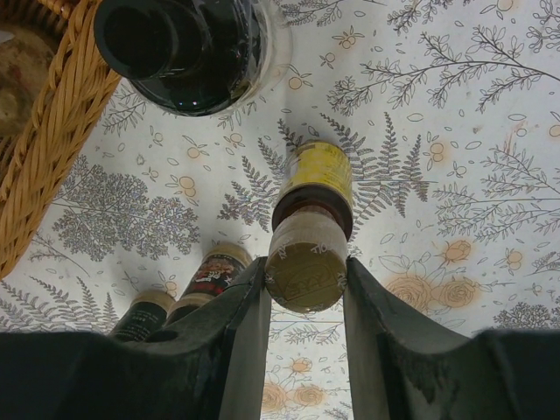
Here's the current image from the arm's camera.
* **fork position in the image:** Can't see any fork.
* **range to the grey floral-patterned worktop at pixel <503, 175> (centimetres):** 25.4
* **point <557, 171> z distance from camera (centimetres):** 24.8
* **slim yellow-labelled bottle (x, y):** <318, 180>
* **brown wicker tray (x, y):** <31, 165>
